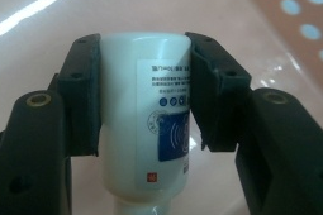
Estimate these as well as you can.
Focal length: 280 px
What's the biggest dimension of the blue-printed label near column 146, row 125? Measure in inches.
approximately 1.7 inches

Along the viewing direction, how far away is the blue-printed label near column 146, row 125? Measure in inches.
approximately 3.6 inches

